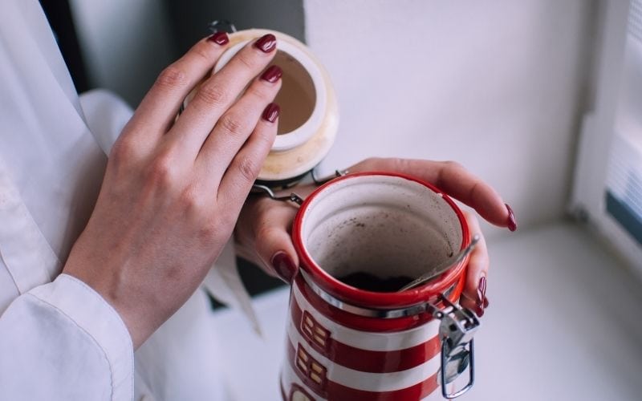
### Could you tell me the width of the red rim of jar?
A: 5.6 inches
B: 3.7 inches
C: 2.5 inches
B: 3.7 inches

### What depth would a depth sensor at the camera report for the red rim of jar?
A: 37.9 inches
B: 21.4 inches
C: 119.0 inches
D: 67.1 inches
B: 21.4 inches

